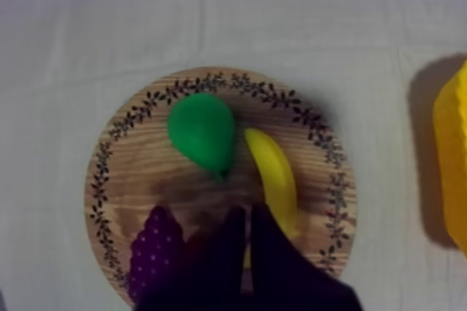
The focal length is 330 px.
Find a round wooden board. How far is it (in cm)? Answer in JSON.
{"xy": [132, 184], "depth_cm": 34.4}
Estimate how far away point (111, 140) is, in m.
0.342
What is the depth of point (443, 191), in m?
0.306
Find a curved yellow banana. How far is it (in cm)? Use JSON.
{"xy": [275, 180], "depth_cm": 30.1}
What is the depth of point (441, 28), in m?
0.334
